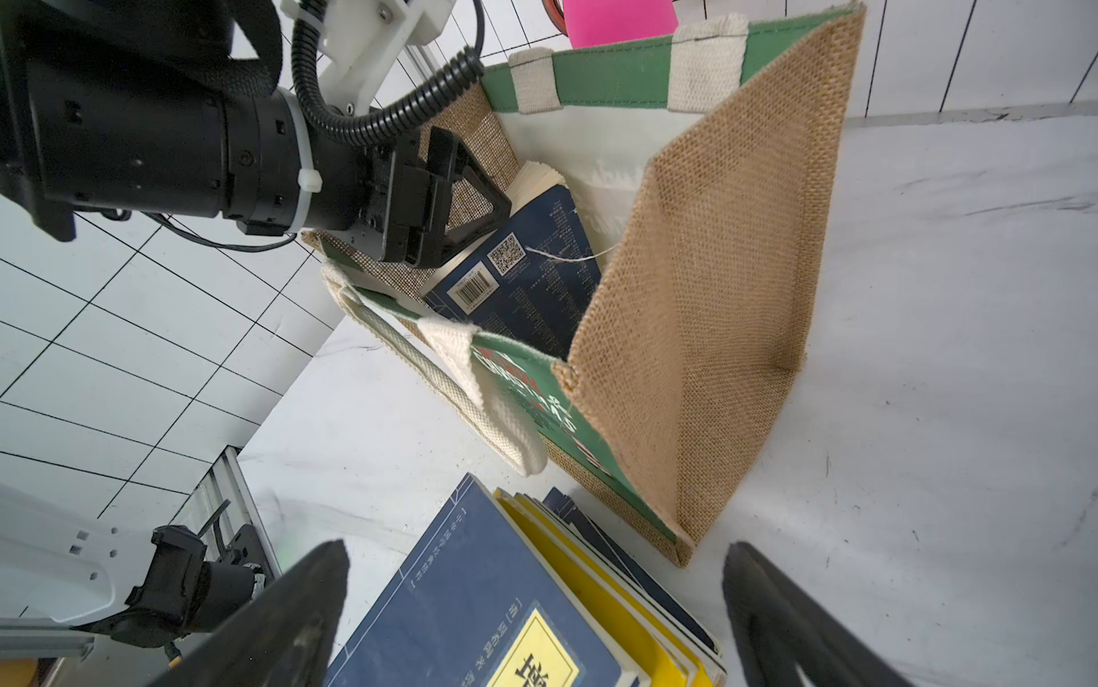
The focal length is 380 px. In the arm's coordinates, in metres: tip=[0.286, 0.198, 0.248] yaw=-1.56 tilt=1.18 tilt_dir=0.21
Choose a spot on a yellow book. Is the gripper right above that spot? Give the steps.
Yellow book: pixel (635, 633)
Where the gripper would land: (652, 617)
Gap right in the image ≈ -0.007 m
Gap up in the image ≈ -0.006 m
Image right, in the arm's axes = (cos(yaw), sin(yaw)) = (cos(-1.56), sin(-1.56)) = (0.011, -1.000)
Image up, in the arm's axes = (-sin(yaw), cos(yaw)) = (1.000, 0.011)
Move = gap right × image right + gap up × image up = -0.007 × (0.011, -1.000) + (-0.006) × (1.000, 0.011) = (-0.006, 0.007) m
Target = tip + move = (0.286, 0.198) + (-0.006, 0.007) = (0.280, 0.205) m
Distance to move = √((-0.006)² + 0.007²) = 0.009 m
Lined up (within 0.02 m)? 0.009 < 0.02, so yes
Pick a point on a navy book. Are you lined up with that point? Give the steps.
Navy book: pixel (474, 619)
Where the gripper would land: (652, 617)
Gap right in the image ≈ -0.081 m
Gap up in the image ≈ 0.000 m
Image right, in the arm's axes = (cos(yaw), sin(yaw)) = (cos(-1.56), sin(-1.56)) = (0.011, -1.000)
Image up, in the arm's axes = (-sin(yaw), cos(yaw)) = (1.000, 0.011)
Move = gap right × image right + gap up × image up = -0.081 × (0.011, -1.000) + 0.000 × (1.000, 0.011) = (-0.001, 0.081) m
Target = tip + move = (0.286, 0.198) + (-0.001, 0.081) = (0.285, 0.279) m
Distance to move = √((-0.001)² + 0.081²) = 0.081 m
Lined up (within 0.02 m)? 0.081 ≥ 0.02, so no
